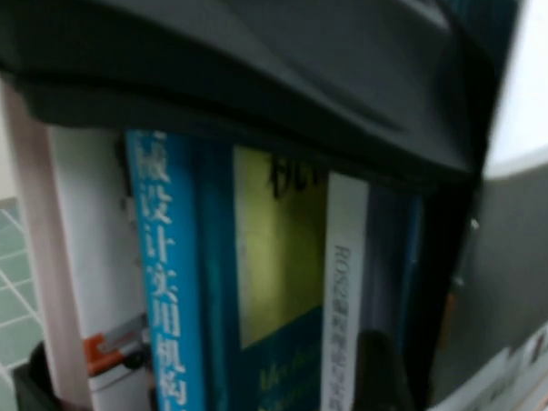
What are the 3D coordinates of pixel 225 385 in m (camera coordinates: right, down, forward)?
(-0.014, 0.052, 0.157)

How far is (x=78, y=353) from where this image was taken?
0.214m

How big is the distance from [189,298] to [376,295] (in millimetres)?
52

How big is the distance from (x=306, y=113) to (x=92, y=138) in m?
0.118

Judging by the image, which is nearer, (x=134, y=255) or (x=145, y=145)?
(x=145, y=145)

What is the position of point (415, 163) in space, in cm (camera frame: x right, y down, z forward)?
(2.4, -0.7, 9.5)

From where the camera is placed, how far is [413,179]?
9.7 centimetres

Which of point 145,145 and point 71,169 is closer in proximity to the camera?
point 145,145

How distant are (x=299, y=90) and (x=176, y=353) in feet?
0.302

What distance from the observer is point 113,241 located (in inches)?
7.80

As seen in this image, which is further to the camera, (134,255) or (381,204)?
(134,255)

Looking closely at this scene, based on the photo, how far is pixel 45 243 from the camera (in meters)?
0.205

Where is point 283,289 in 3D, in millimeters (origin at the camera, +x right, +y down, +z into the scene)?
(3, 25, 165)

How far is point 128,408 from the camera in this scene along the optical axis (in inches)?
8.67

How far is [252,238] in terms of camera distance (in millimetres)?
151

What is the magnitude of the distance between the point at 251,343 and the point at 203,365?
0.057 ft

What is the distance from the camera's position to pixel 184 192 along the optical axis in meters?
0.133

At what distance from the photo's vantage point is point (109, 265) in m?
0.200

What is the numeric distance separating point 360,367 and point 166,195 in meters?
0.064

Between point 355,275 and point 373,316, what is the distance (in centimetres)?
1.3

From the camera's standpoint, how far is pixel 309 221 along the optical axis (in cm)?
16.7
